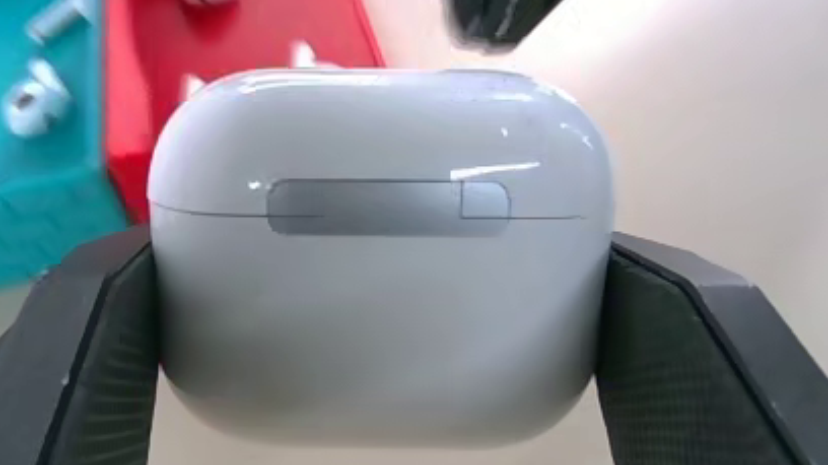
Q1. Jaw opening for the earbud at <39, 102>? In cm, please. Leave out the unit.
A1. 2.6

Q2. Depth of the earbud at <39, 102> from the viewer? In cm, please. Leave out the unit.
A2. 29.4

